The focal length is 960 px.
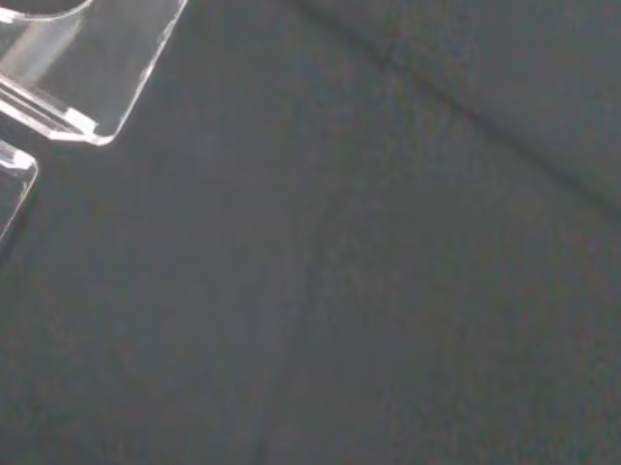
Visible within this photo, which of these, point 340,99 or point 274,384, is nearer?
point 274,384

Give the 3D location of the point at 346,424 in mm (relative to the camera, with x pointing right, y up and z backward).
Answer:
(17, -90, -453)

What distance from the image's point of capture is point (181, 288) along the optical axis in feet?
1.410

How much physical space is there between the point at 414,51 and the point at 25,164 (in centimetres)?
25.1

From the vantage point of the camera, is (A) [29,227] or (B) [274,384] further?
(B) [274,384]

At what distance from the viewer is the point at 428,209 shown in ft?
1.728

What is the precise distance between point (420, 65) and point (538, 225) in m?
0.117

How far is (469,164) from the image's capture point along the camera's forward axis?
1.822ft

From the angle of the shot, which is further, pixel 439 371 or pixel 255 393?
pixel 439 371

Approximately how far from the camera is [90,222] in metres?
0.416

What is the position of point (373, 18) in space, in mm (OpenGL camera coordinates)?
(36, 124, -553)

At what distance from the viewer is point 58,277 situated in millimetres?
400

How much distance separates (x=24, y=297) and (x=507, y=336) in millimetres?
263

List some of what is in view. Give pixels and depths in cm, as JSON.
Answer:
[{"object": "stand", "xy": [143, 11], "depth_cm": 23.5}]

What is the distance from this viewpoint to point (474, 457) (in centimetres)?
48.7

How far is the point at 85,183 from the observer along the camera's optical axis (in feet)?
1.380

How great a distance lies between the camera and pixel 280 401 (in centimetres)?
43.8

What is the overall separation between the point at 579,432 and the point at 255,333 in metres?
0.203
